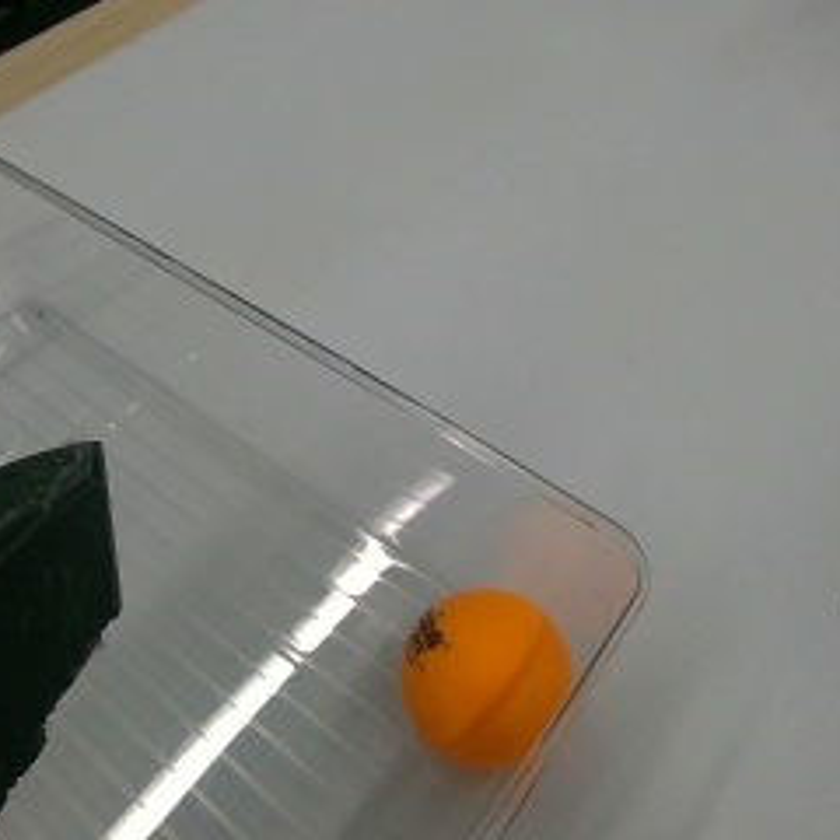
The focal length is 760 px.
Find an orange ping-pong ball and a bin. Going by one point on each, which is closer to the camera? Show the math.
Orange ping-pong ball: pixel (484, 677), depth ~ 16.3 cm
Bin: pixel (201, 435), depth ~ 26.2 cm
Depths: 16.3 < 26.2
Closer: orange ping-pong ball
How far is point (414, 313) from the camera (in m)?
0.293
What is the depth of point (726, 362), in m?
0.268
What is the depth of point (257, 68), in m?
0.416
